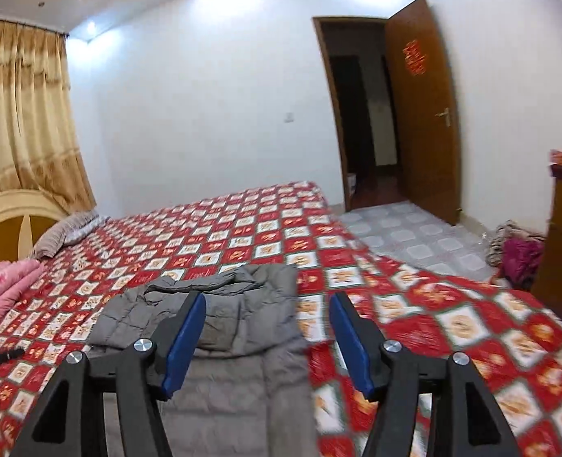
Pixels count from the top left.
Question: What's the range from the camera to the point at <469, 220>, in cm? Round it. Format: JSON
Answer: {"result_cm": 172}

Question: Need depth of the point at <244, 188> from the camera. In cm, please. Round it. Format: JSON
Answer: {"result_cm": 246}

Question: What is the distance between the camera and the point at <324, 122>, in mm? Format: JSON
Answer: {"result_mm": 2268}

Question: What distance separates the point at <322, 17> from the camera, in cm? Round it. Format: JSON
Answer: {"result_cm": 185}

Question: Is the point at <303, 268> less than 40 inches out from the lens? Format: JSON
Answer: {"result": true}

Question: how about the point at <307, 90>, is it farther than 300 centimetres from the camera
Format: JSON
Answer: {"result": false}

